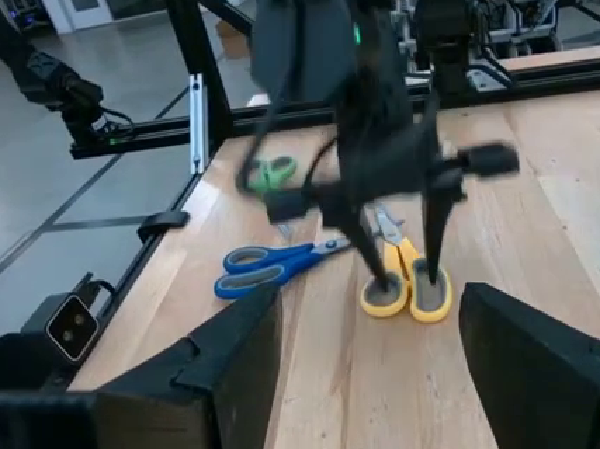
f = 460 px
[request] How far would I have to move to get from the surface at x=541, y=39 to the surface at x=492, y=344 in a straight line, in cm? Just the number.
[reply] 230.8
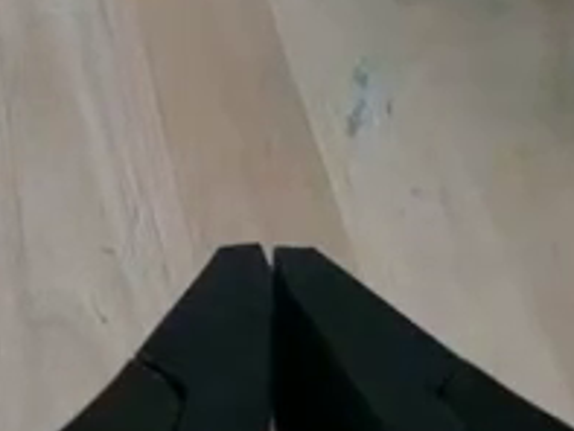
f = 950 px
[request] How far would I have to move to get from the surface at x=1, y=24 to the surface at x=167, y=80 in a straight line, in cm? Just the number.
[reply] 5.6
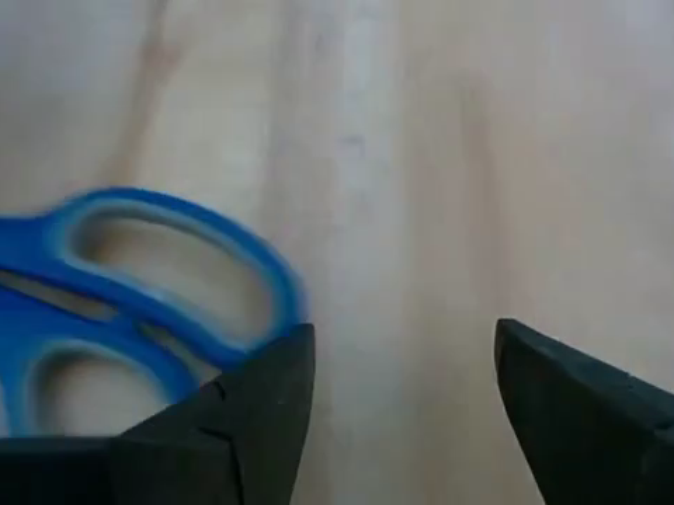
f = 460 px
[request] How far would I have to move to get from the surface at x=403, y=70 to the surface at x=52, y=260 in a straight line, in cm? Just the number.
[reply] 13.6
